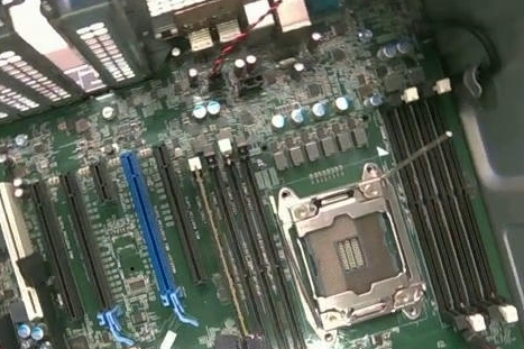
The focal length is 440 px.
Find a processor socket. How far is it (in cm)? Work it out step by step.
Location: (354, 262)
Edges: (333, 190), (369, 318)
Size in the image = √((369 - 333)² + (318 - 190)²) = 133 px
True size ≈ 8.3 cm
Depth = focal length × true size / size in the image = 440 × 8.3 / 133 = 27.5 cm
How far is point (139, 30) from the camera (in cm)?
25.2
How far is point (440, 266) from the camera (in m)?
0.279
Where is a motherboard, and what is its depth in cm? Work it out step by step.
Location: (282, 198)
Edges: (17, 326), (478, 192)
Size in the image = √((478 - 17)² + (326 - 192)²) = 480 px
True size ≈ 30.5 cm
Depth = focal length × true size / size in the image = 440 × 30.5 / 480 = 28.0 cm
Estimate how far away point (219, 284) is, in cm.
28.1
